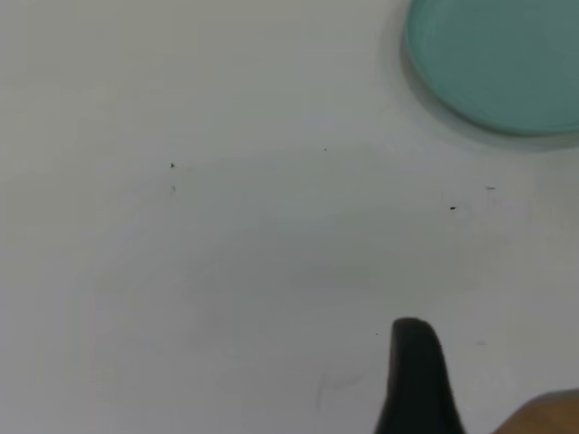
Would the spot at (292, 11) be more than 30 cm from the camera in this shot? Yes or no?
yes
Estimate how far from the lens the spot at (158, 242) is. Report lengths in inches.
Looks like 18.9 in.
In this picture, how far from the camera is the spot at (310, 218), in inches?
I'd estimate 18.7 in.
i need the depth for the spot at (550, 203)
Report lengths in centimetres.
The depth is 45.9 cm.
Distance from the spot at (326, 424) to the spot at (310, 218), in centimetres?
I get 14.4 cm.
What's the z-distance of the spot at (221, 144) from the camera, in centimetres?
Somewhere near 51.0 cm.
